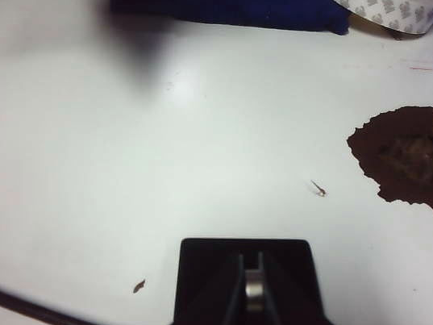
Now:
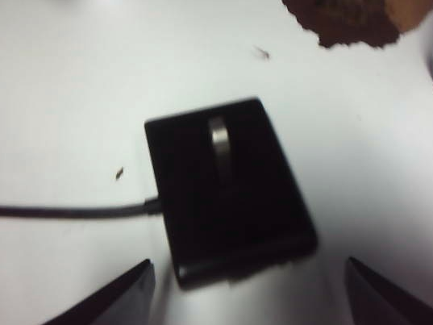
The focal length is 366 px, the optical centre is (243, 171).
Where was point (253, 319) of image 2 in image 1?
out of view
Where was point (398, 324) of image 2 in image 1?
on the gripper
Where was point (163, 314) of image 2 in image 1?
out of view
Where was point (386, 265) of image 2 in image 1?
out of view
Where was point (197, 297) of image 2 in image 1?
out of view
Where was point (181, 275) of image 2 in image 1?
out of view
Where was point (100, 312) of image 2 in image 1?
on the gripper
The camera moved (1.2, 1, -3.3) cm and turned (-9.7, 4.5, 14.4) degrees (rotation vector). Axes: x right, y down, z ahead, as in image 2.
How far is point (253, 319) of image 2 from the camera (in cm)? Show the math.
Match in image 1: out of view, so can't triangulate
Depth by eye ≈ 13.2 cm
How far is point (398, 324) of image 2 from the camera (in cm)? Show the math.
Match in image 1: it moves with the camera, so can't triangulate
Depth by eye ≈ 7.8 cm
